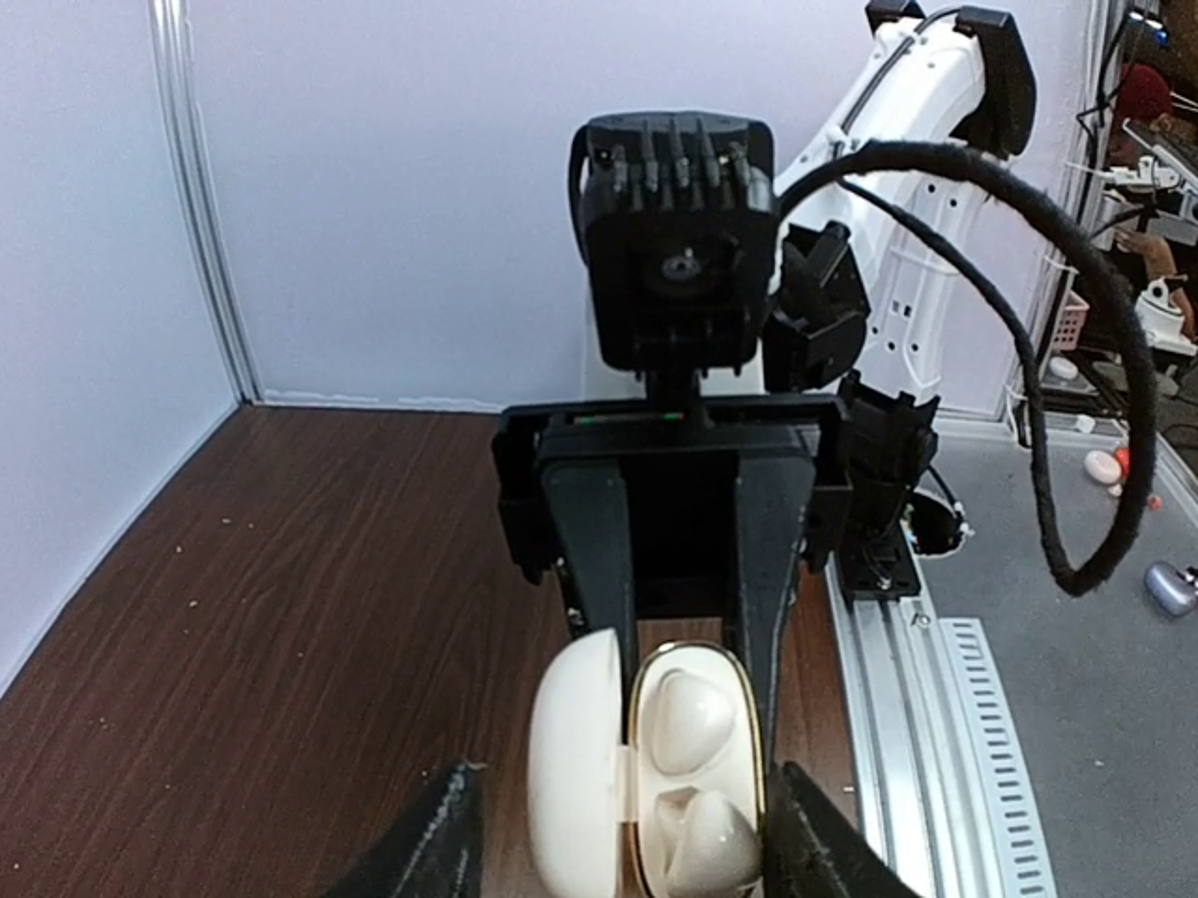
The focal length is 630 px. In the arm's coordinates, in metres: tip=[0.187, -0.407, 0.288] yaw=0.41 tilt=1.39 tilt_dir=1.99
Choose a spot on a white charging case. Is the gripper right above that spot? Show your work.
White charging case: pixel (676, 794)
Spot straight below the gripper: (622, 794)
Offset right in the picture ≈ 0.009 m
Offset up in the picture ≈ 0.003 m
Picture right, in the arm's axes = (cos(yaw), sin(yaw)) = (cos(0.41), sin(0.41)) = (0.917, 0.399)
Picture up, in the arm's axes = (-sin(yaw), cos(yaw)) = (-0.399, 0.917)
Move = offset right × picture right + offset up × picture up = 0.009 × (0.917, 0.399) + 0.003 × (-0.399, 0.917) = (0.007, 0.006) m
Target = tip + move = (0.187, -0.407) + (0.007, 0.006) = (0.194, -0.401) m
Length of the move = √(0.007² + 0.006²) = 0.009 m
Lined up (within 0.02 m)? 0.009 < 0.02, so yes
